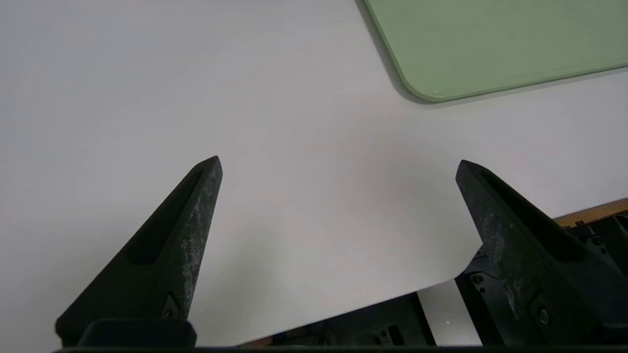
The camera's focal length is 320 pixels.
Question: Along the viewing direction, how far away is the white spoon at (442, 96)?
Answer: Not in frame

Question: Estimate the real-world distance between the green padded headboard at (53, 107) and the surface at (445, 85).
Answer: Not in frame

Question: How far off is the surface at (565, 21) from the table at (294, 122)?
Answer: 381 mm

